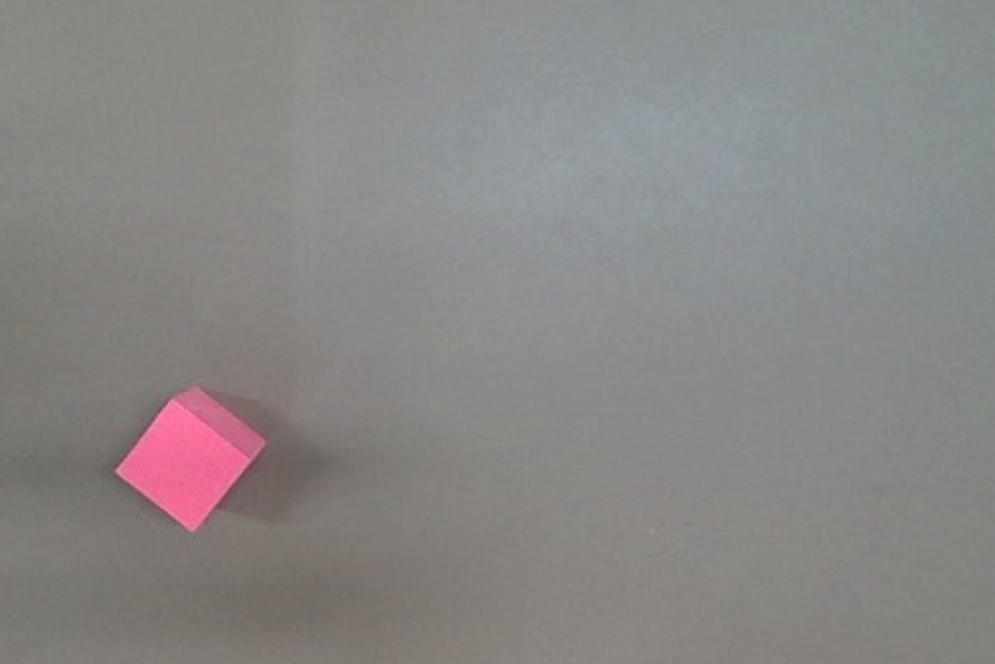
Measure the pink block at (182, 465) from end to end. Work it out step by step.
True size ≈ 7.3 cm
Endpoints: (154, 503), (226, 411)
Size in the image = sqrt((226 - 154)^2 + (503 - 411)^2) = 117 px
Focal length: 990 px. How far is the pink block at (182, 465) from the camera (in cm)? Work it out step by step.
Distance from the camera = focal length * true size / size in the image = 990 * 7.3 / 117 = 61.8 cm
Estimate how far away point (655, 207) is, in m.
0.622
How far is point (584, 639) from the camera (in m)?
0.677
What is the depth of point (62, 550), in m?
0.673
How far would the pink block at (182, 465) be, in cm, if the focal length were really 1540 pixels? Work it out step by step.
Distance from the camera = focal length * true size / size in the image = 1540 * 7.3 / 117 = 96.1 cm
